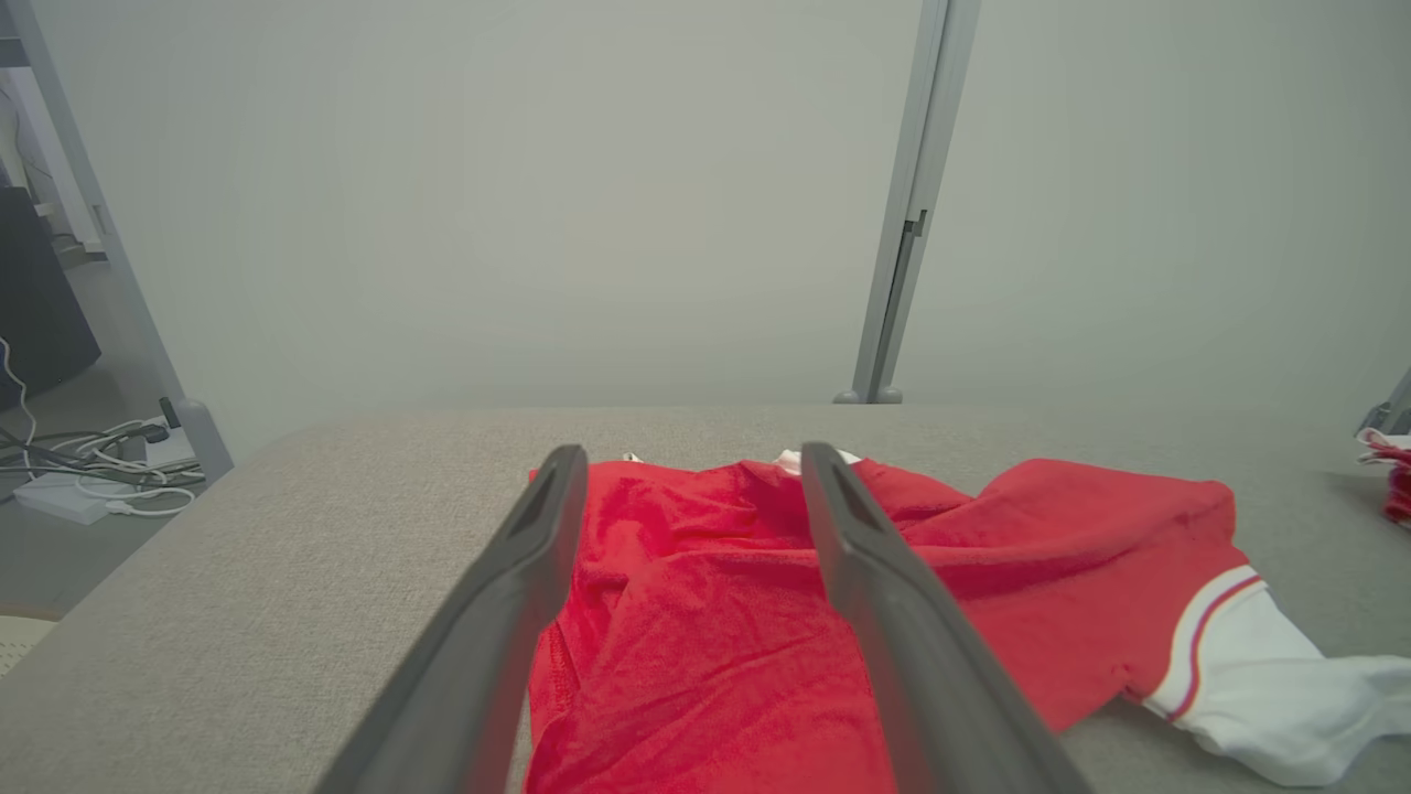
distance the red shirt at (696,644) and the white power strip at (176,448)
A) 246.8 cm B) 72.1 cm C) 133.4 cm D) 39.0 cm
C)

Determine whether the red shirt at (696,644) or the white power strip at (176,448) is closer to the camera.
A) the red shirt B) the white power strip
A)

